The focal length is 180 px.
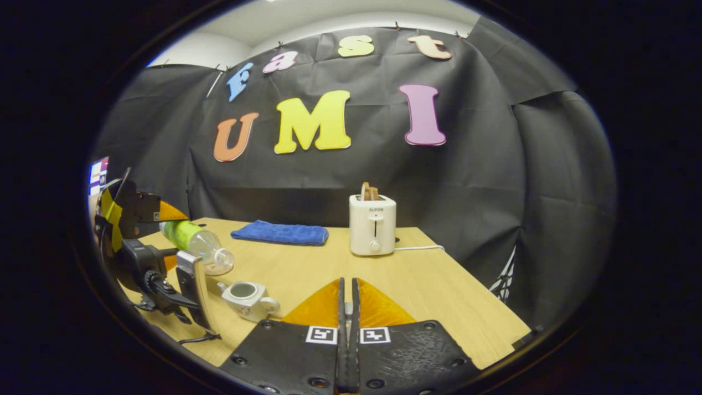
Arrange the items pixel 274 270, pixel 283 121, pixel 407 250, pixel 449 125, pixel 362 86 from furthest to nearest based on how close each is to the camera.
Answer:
pixel 283 121
pixel 362 86
pixel 449 125
pixel 407 250
pixel 274 270

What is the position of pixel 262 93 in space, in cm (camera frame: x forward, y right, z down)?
(73.2, -49.5, -66.4)

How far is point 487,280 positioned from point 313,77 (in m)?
1.40

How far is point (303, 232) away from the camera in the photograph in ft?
1.98

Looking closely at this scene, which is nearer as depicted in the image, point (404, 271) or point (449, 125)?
point (404, 271)

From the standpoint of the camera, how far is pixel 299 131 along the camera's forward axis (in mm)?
708

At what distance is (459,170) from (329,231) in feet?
1.91

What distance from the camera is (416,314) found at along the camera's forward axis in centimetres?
20.9

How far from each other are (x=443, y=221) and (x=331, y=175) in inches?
19.49

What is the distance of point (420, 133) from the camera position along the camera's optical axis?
22.95 inches

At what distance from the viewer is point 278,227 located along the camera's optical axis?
64.4 cm

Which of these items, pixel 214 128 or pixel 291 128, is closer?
pixel 291 128

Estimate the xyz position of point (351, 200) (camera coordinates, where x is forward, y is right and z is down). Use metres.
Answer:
(0.523, 0.003, 0.011)

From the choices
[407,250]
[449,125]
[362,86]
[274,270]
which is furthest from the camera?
[362,86]

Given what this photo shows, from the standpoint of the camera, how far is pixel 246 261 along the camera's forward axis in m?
0.38

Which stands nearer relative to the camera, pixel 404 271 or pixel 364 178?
pixel 404 271

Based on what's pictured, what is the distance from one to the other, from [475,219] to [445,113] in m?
0.49

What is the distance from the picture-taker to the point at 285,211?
2.421 feet

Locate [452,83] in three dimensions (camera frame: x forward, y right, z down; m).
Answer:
(0.520, 0.441, -0.568)

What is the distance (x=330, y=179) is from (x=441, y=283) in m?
0.56

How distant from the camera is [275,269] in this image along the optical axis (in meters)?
0.37

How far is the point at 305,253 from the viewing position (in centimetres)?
47.7

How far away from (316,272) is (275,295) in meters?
0.12
